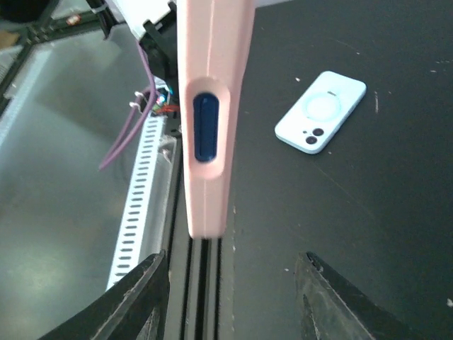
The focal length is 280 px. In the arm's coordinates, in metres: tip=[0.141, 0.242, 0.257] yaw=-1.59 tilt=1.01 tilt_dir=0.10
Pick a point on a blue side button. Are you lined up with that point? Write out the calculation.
Blue side button: at (204, 127)
Where the gripper would land if it went straight down: (274, 316)
Error right in the image ~ 0.004 m
Error up in the image ~ 0.017 m
Image right, in the arm's axes = (cos(yaw), sin(yaw)) = (cos(-1.59), sin(-1.59)) = (-0.019, -1.000)
Image up, in the arm's axes = (-sin(yaw), cos(yaw)) = (1.000, -0.019)
Move = error right * image right + error up * image up = 0.004 * (-0.019, -1.000) + 0.017 * (1.000, -0.019) = (0.017, -0.004) m
New position = tip + move = (0.141, 0.242) + (0.017, -0.004) = (0.158, 0.238) m
Distance to move = sqrt(0.017**2 + (-0.004)**2) = 0.017 m
Lined up (within 0.02 m)? 0.017 < 0.02, so yes
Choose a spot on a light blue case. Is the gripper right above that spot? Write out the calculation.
Light blue case: at (320, 112)
Where the gripper would land if it went straight down: (274, 316)
Error right in the image ~ 0.093 m
Error up in the image ~ 0.272 m
Image right, in the arm's axes = (cos(yaw), sin(yaw)) = (cos(-1.59), sin(-1.59)) = (-0.019, -1.000)
Image up, in the arm's axes = (-sin(yaw), cos(yaw)) = (1.000, -0.019)
Move = error right * image right + error up * image up = 0.093 * (-0.019, -1.000) + 0.272 * (1.000, -0.019) = (0.270, -0.098) m
New position = tip + move = (0.141, 0.242) + (0.270, -0.098) = (0.411, 0.144) m
Distance to move = sqrt(0.270**2 + (-0.098)**2) = 0.287 m
Lined up (within 0.02 m)? 0.287 >= 0.02, so no
